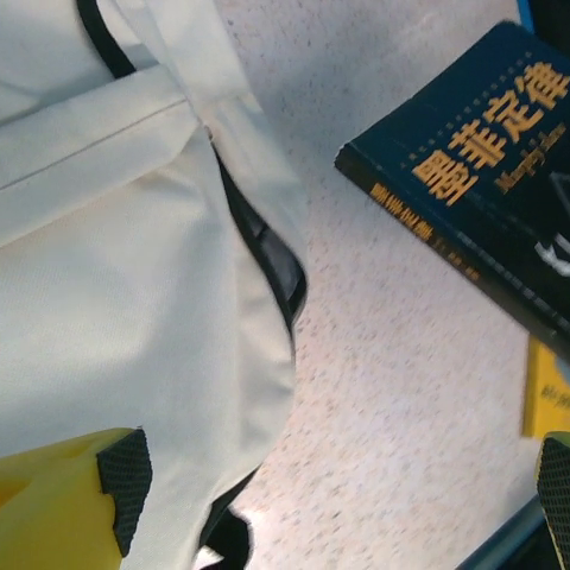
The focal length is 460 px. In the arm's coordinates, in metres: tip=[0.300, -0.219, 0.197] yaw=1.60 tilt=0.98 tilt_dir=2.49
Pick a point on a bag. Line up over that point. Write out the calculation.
Bag: at (97, 236)
Spot straight below the gripper: (129, 422)
Offset right in the picture ~ -0.017 m
Offset up in the picture ~ 0.075 m
Picture right, in the arm's axes = (cos(yaw), sin(yaw)) = (cos(1.60), sin(1.60)) = (-0.029, 1.000)
Picture up, in the arm's axes = (-sin(yaw), cos(yaw)) = (-1.000, -0.029)
Move = offset right * picture right + offset up * picture up = -0.017 * (-0.029, 1.000) + 0.075 * (-1.000, -0.029) = (-0.075, -0.019) m
Goal = tip + move = (0.300, -0.219) + (-0.075, -0.019) = (0.225, -0.238) m
Distance to move = sqrt((-0.075)**2 + (-0.019)**2) = 0.077 m
Lined up already (within 0.02 m)? 0.077 >= 0.02, so no
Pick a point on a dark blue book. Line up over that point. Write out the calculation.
Dark blue book: at (549, 178)
Spot straight below the gripper: (129, 422)
Offset right in the picture ~ 0.161 m
Offset up in the picture ~ 0.119 m
Picture right, in the arm's axes = (cos(yaw), sin(yaw)) = (cos(1.60), sin(1.60)) = (-0.029, 1.000)
Picture up, in the arm's axes = (-sin(yaw), cos(yaw)) = (-1.000, -0.029)
Move = offset right * picture right + offset up * picture up = 0.161 * (-0.029, 1.000) + 0.119 * (-1.000, -0.029) = (-0.124, 0.158) m
Goal = tip + move = (0.300, -0.219) + (-0.124, 0.158) = (0.176, -0.061) m
Distance to move = sqrt((-0.124)**2 + 0.158**2) = 0.201 m
Lined up already (within 0.02 m)? 0.201 >= 0.02, so no
